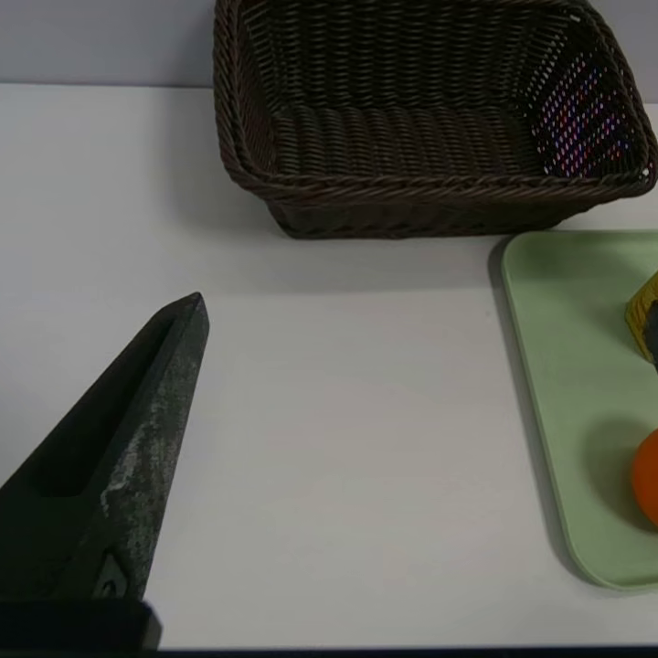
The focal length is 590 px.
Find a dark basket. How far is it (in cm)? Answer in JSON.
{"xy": [429, 117], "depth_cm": 52.1}
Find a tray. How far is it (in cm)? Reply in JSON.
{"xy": [576, 272], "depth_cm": 46.8}
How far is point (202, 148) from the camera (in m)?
0.48
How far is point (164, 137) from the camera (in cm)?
47.9
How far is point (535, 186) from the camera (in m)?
0.38
